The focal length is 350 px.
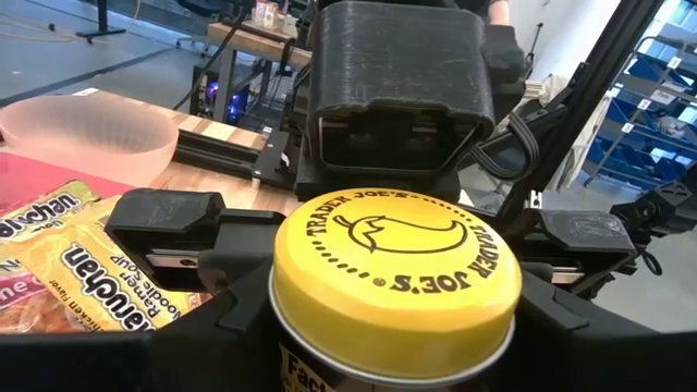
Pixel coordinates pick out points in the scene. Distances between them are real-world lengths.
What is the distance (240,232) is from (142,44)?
15.258 ft

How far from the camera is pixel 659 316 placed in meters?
2.261

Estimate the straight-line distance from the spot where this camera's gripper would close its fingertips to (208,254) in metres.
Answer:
0.056

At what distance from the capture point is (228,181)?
512mm

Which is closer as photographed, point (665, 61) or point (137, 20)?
point (665, 61)

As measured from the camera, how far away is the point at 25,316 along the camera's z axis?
0.729 feet

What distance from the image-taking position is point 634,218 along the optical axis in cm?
61.2

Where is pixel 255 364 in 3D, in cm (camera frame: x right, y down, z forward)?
(-1.7, 3.0, 6.4)

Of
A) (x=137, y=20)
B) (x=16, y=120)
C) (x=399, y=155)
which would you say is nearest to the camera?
(x=399, y=155)

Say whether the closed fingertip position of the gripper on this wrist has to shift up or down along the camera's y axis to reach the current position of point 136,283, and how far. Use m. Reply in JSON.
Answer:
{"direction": "down", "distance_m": 0.039}

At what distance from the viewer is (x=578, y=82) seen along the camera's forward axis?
1.578 feet

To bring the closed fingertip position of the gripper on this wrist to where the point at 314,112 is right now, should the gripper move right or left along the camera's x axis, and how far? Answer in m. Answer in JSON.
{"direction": "left", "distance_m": 0.019}

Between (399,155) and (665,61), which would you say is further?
(665,61)

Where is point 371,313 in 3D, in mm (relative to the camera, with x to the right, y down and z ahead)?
(3, 18, 56)

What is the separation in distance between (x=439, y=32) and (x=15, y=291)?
29.2cm

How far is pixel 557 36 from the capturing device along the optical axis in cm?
356.8

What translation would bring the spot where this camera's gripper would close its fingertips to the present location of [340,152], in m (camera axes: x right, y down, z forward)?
(-0.013, -0.034, 0.001)

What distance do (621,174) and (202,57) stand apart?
4.874m

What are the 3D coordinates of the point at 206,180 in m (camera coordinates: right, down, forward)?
(-0.204, -0.027, 0.499)

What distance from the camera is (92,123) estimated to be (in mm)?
454

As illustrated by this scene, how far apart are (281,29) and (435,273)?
2024 mm

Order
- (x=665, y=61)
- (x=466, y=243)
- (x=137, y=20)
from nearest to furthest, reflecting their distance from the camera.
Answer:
(x=466, y=243), (x=665, y=61), (x=137, y=20)

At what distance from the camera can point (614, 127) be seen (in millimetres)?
3778

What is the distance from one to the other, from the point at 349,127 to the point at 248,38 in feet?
5.778

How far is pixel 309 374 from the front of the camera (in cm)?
6.7

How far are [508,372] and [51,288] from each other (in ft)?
0.850

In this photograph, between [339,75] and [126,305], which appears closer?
[339,75]
